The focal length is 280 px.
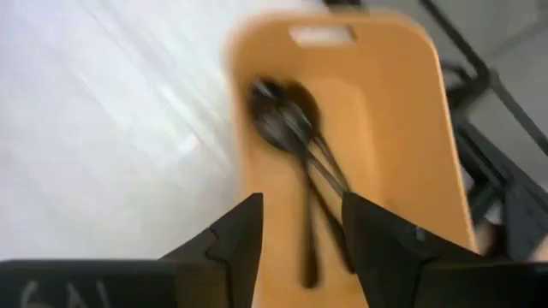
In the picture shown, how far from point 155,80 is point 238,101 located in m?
0.087

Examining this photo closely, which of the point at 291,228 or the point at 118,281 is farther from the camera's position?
the point at 291,228

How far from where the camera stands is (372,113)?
23.4cm

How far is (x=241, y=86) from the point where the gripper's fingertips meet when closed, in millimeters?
110

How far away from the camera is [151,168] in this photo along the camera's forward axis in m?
0.212

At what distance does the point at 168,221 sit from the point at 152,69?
0.399 ft

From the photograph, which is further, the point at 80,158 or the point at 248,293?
the point at 80,158

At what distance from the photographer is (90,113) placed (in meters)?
0.210

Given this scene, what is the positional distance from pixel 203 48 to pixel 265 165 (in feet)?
0.371

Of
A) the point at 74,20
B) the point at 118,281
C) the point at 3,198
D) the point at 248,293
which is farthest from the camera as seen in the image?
the point at 74,20

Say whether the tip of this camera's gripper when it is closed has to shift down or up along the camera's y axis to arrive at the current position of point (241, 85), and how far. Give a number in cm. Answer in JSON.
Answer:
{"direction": "up", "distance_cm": 6.6}

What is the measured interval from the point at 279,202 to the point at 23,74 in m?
0.216

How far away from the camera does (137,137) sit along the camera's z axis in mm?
214

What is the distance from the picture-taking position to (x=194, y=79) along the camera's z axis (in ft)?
0.750

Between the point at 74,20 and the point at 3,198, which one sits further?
the point at 74,20

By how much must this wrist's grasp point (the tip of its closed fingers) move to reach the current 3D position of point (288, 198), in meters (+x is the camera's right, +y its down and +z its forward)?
(0.000, 0.016, 0.114)

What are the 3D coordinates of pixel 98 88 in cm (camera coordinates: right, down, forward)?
(-13.8, -5.2, 21.3)

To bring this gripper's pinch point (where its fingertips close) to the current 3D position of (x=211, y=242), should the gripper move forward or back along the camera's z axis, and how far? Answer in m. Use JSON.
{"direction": "back", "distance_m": 0.044}

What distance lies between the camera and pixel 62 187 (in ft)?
0.652

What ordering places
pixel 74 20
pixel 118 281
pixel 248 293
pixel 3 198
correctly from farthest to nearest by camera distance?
pixel 74 20, pixel 3 198, pixel 248 293, pixel 118 281

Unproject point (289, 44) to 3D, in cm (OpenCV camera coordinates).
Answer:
(1.0, -7.5, 18.8)

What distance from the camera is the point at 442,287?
0.052 metres

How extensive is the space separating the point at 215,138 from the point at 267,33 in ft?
0.305

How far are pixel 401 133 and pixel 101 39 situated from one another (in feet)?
0.811

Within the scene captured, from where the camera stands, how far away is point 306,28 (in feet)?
0.616

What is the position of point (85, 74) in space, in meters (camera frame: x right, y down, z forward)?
(-0.148, -0.062, 0.213)

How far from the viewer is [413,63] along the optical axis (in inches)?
7.38
